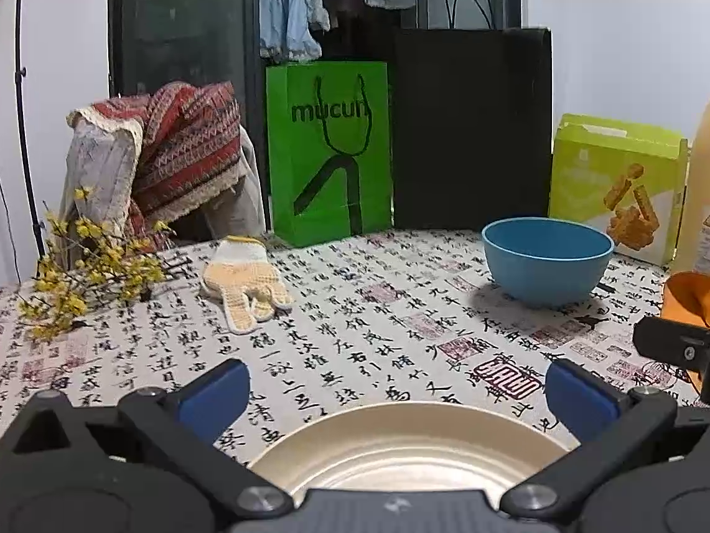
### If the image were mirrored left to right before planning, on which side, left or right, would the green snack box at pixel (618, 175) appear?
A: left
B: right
A

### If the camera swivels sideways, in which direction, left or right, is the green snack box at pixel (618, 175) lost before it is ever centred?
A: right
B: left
B

